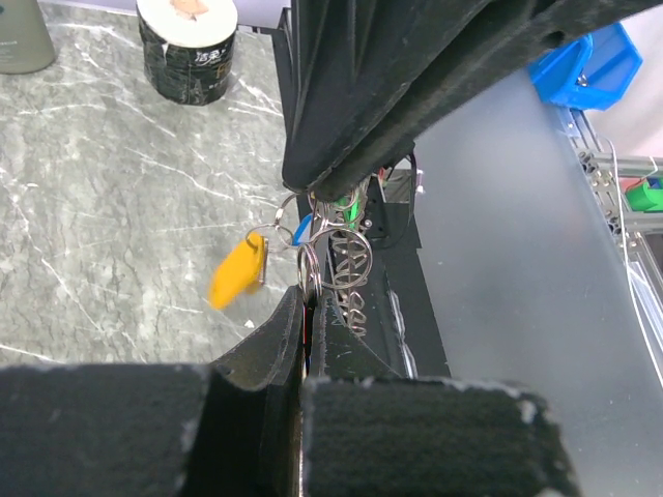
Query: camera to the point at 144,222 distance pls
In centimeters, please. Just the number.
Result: 43.2
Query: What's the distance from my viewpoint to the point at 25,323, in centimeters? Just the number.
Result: 36.3
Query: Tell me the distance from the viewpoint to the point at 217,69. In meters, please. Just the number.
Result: 0.467
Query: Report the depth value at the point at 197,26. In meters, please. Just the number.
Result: 0.421
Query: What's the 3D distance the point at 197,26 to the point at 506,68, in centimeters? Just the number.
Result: 40.6
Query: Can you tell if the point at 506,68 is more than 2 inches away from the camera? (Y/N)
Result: Y.
